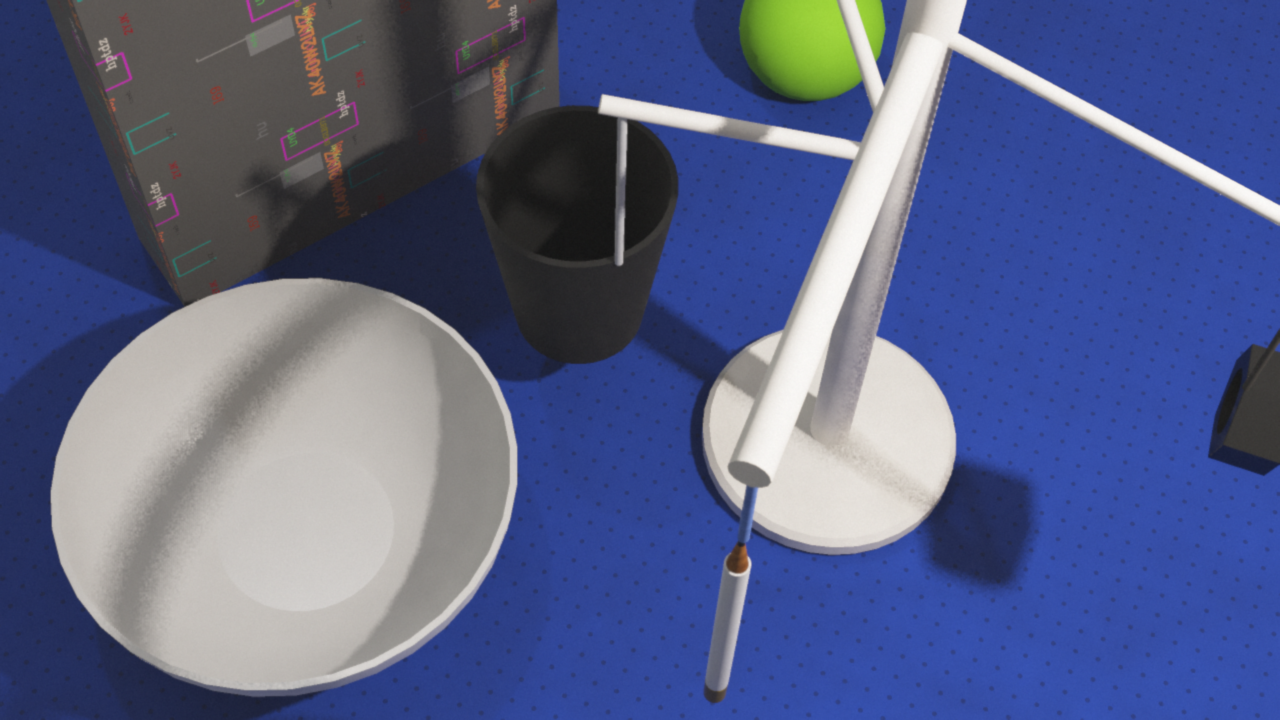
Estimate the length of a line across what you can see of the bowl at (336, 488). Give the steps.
True span ≈ 19.6 cm
Edges: (51, 488), (515, 488)
Apparent span = 515 - 51 = 464 px
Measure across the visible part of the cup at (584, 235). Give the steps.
True span ≈ 7.9 cm
Edges: (479, 204), (659, 258)
Apparent span = √((659 - 479)² + (258 - 204)²) = 188 px
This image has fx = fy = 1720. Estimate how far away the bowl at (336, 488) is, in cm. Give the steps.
Depth = focal length × true span / apparent span = 1720 × 19.6 / 464 = 72.7 cm
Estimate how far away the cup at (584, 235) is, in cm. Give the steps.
Depth = focal length × true span / apparent span = 1720 × 7.9 / 188 = 72.3 cm
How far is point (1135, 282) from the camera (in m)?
0.871
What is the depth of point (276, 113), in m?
0.779
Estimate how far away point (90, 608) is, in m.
0.698
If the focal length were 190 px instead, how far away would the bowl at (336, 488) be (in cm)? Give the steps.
Depth = focal length × true span / apparent span = 190 × 19.6 / 464 = 8.0 cm
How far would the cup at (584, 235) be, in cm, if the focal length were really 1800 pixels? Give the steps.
Depth = focal length × true span / apparent span = 1800 × 7.9 / 188 = 75.6 cm
